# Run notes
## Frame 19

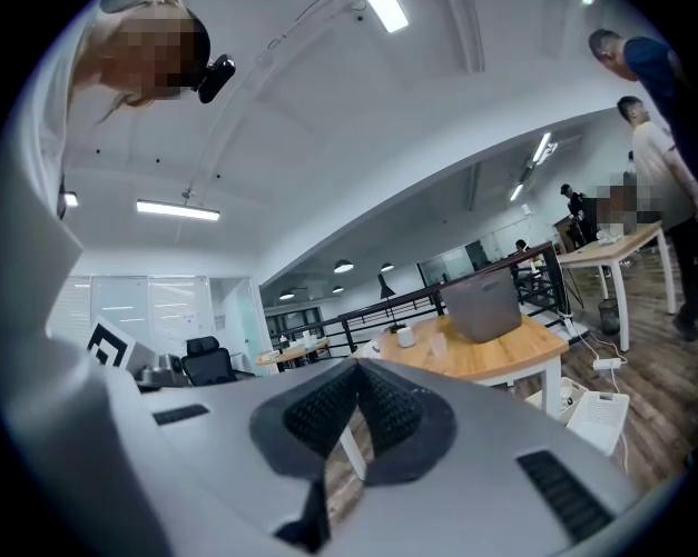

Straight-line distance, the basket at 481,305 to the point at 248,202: 13 feet.
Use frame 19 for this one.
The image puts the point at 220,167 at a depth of 7 feet.
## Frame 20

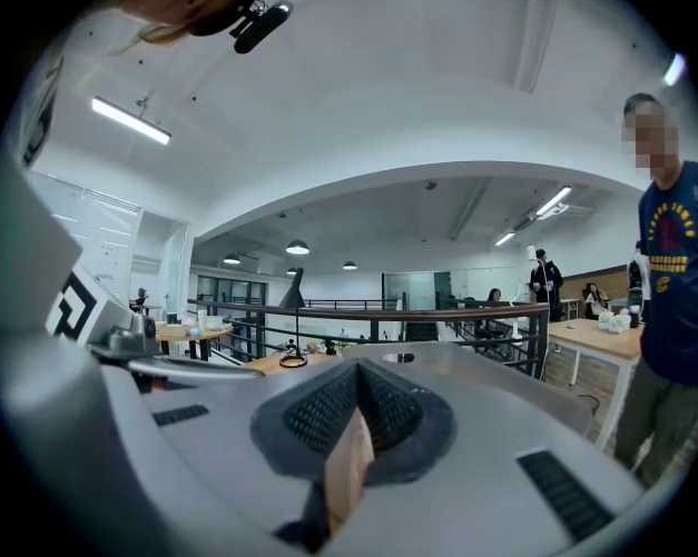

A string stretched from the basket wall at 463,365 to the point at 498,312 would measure 3 feet.
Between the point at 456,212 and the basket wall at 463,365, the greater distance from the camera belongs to the point at 456,212.
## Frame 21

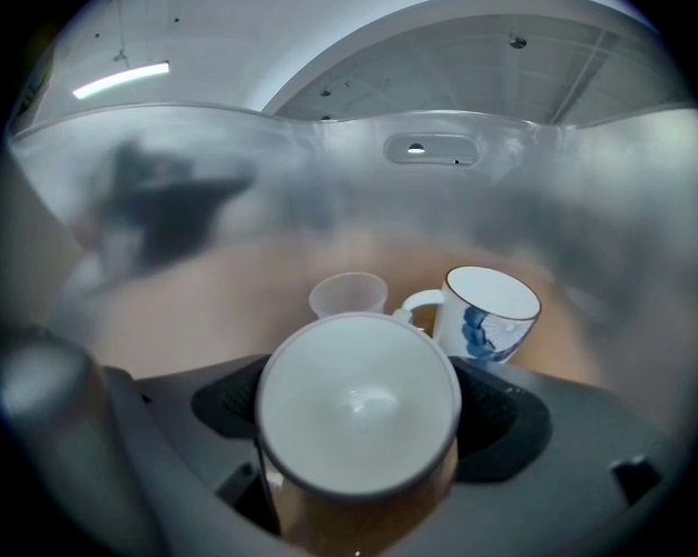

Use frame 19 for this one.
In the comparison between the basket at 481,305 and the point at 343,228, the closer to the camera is the basket at 481,305.
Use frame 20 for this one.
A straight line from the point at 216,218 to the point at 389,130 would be 9 feet long.
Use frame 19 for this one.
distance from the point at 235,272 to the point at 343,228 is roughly 9 feet
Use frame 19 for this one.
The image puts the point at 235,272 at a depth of 11 feet.
